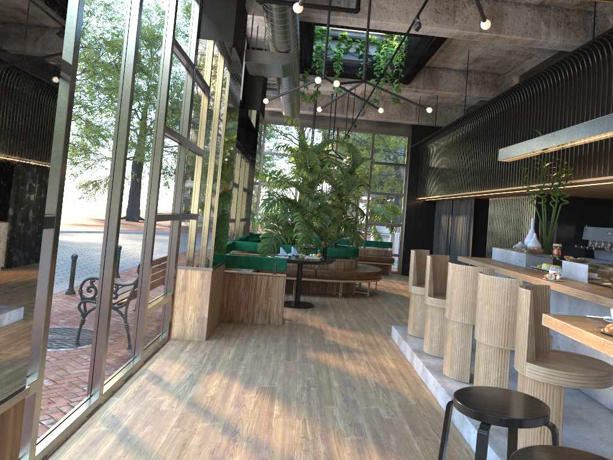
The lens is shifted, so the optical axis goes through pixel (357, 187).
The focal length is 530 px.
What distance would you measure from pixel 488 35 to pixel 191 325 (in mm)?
5122

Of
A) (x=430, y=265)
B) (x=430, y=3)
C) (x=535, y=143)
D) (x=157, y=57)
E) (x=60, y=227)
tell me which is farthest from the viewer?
(x=430, y=3)

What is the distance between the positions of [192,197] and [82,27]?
2.90 metres

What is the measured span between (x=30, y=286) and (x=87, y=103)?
171 centimetres

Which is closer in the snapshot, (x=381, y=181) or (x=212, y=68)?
(x=212, y=68)

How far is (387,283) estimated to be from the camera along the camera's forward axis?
1200 cm

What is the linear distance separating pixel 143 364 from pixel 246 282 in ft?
6.99

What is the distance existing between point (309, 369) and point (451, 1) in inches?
192

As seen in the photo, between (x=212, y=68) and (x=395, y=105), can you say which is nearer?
(x=212, y=68)

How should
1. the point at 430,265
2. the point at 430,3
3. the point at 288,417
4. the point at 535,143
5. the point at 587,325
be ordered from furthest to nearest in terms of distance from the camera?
the point at 430,3
the point at 535,143
the point at 430,265
the point at 288,417
the point at 587,325

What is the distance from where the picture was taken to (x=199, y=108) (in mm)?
5831

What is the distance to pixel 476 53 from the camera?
364 inches

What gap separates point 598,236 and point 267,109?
862 cm

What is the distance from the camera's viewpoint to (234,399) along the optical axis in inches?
159

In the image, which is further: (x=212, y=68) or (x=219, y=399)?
(x=212, y=68)

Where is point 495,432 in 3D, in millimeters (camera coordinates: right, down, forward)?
(894, 1576, 3416)

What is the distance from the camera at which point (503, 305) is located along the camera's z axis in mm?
3664

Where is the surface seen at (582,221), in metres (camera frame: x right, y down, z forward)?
(3.48, 0.52, 8.23)

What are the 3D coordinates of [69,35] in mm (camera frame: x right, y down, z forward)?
(-1551, -820, 2860)

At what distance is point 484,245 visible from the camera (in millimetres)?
11165

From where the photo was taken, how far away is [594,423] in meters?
3.72

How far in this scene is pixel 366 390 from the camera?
449 centimetres

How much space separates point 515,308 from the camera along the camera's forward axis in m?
3.63
